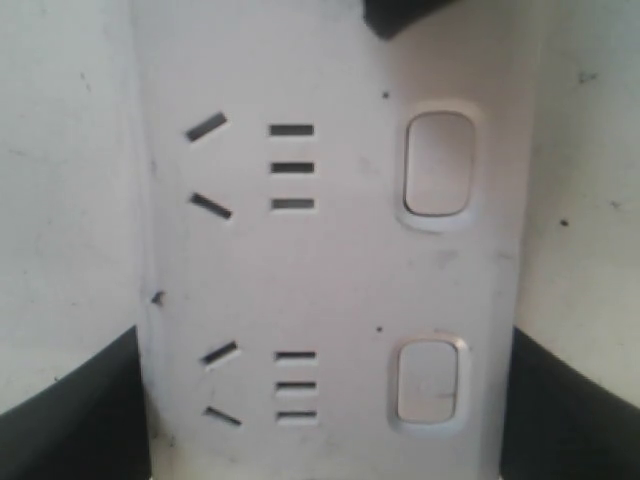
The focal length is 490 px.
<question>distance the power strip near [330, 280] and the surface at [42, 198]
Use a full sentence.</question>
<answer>Between the power strip near [330, 280] and the surface at [42, 198], the distance is 7.3 cm.</answer>
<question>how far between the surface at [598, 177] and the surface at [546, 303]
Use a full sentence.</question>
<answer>Measured point to point, the surface at [598, 177] and the surface at [546, 303] are 2.9 cm apart.</answer>
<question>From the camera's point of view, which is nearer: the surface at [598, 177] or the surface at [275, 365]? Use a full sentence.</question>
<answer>Checking the surface at [598, 177] against the surface at [275, 365], the one with less depth is the surface at [275, 365].</answer>
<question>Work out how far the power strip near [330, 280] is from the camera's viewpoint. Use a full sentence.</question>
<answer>The power strip near [330, 280] is at a depth of 7.8 cm.</answer>
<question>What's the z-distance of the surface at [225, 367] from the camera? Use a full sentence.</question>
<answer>From the viewpoint of this photo, the surface at [225, 367] is 8.3 cm away.</answer>
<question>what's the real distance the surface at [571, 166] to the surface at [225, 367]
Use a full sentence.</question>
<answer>Measured point to point, the surface at [571, 166] and the surface at [225, 367] are 7.9 cm apart.</answer>
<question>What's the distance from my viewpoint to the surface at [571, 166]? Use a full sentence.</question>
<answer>The depth of the surface at [571, 166] is 10.3 cm.</answer>
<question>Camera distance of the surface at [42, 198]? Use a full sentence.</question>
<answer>In this image, the depth of the surface at [42, 198] is roughly 11.0 cm.</answer>
